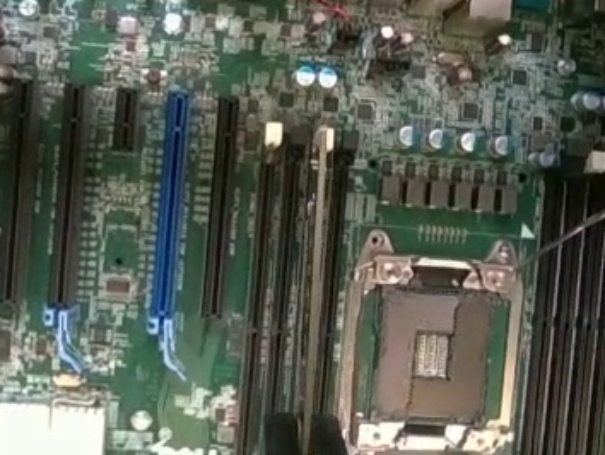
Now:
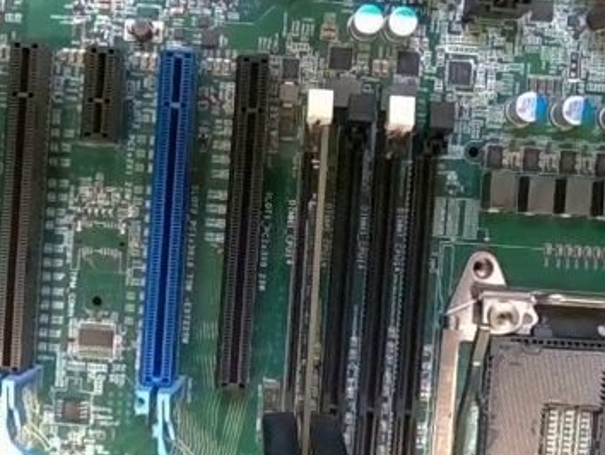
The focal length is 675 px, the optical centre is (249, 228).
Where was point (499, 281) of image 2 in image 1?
[389, 249]
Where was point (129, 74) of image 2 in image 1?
[143, 106]
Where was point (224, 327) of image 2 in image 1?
[207, 279]
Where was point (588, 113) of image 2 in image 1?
[446, 140]
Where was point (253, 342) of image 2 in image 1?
[226, 289]
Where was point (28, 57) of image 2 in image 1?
[78, 94]
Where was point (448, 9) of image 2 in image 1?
[358, 69]
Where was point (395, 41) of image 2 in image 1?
[323, 90]
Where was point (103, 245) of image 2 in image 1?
[124, 222]
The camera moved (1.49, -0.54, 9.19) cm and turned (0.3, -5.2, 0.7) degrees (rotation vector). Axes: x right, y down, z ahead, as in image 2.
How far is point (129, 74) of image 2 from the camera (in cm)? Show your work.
Same point in image 1: (143, 106)
Lens distortion: small
With the camera's turn undone = (143, 106) rotated by (-0.3, 5.2, -0.7) degrees = (204, 112)
Shift in x = 204 - 129 = 75 px
Pixels from centre = 204 - 249 = -45 px
Depth = (focal length * move right - pixels from centre * move ahead) / shift = (675 * 1.49 - (-45) * 9.19) / 75 = (1005.75 - (-413.55)) / 75 = 1419.3 / 75 = 18.9 cm
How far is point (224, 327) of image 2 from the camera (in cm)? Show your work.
Same point in image 1: (207, 279)
Lens distortion: small
With the camera's turn undone = (207, 279) rotated by (-0.3, 5.2, -0.7) degrees = (269, 283)
Shift in x = 269 - 224 = 45 px
Pixels from centre = 269 - 249 = 20 px
Depth = (focal length * move right - pixels from centre * move ahead) / shift = (675 * 1.49 - 20 * 9.19) / 45 = (1005.75 - 183.8) / 45 = 821.95 / 45 = 18.3 cm
